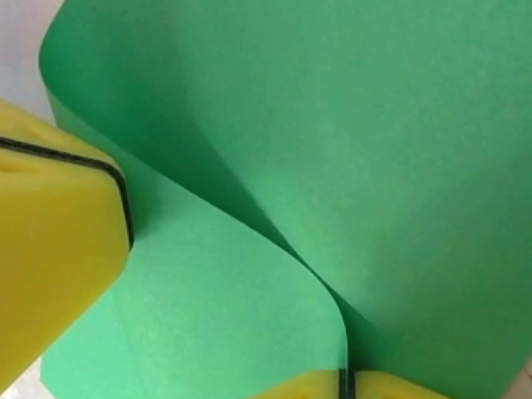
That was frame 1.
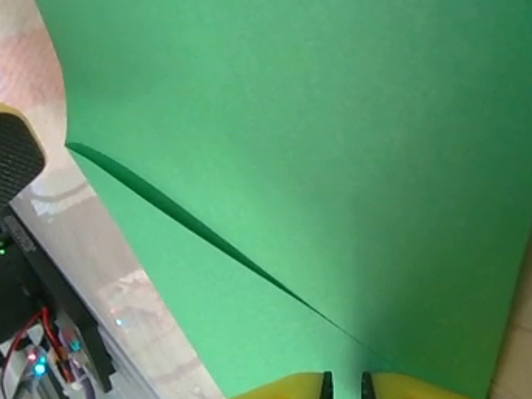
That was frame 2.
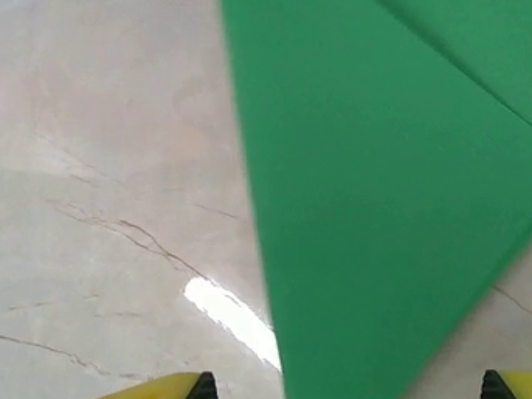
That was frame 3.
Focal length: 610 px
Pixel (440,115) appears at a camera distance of 12.1 cm.
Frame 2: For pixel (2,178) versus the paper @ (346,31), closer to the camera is the paper @ (346,31).
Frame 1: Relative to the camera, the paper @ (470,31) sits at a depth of 6.4 cm.
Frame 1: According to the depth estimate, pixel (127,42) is 10.3 cm from the camera.
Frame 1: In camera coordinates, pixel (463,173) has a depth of 7.0 cm.
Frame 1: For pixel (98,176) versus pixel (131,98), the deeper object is pixel (131,98).
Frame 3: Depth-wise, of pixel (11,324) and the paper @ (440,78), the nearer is the paper @ (440,78).
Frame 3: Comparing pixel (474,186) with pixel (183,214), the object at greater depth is pixel (183,214).
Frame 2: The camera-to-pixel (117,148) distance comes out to 14.1 cm.
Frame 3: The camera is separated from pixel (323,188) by 12.2 cm.
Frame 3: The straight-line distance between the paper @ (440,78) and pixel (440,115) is 0.8 cm.
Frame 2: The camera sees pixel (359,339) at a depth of 9.1 cm.
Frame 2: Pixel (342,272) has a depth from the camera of 8.5 cm.
